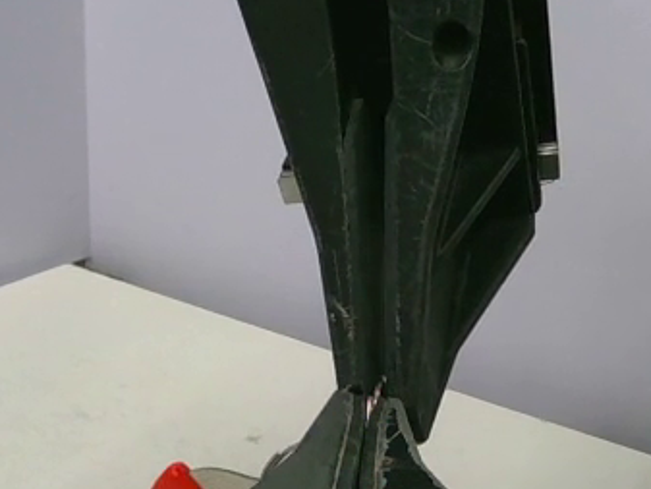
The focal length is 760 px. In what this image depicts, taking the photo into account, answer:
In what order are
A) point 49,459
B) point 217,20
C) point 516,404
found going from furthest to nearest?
point 217,20, point 516,404, point 49,459

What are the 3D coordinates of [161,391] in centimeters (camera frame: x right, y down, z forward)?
(-14.6, 13.1, 68.3)

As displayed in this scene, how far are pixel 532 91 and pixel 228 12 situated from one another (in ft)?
2.210

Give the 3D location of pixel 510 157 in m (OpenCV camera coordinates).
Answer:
(0.044, -0.021, 0.181)

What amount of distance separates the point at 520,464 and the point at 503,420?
0.231 feet

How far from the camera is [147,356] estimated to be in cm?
74.2

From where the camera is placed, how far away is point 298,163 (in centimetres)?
16.7

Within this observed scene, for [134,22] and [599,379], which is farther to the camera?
[134,22]

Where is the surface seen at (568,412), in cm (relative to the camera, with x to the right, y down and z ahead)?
(24.7, 17.0, 74.3)

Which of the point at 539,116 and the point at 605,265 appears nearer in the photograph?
the point at 539,116

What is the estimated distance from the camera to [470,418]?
26.97 inches

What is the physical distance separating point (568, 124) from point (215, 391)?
15.68 inches

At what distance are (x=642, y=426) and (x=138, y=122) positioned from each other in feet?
2.110

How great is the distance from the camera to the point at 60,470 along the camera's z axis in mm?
567

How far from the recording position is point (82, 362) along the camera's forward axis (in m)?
0.718

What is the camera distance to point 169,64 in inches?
34.19

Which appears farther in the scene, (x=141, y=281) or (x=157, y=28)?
(x=141, y=281)

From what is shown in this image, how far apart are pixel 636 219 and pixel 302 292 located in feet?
1.210

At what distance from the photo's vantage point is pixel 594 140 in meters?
0.670

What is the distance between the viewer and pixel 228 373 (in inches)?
28.48

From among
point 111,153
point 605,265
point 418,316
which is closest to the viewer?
point 418,316

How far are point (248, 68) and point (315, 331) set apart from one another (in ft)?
0.959

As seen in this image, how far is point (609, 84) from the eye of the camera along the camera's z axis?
0.654 metres
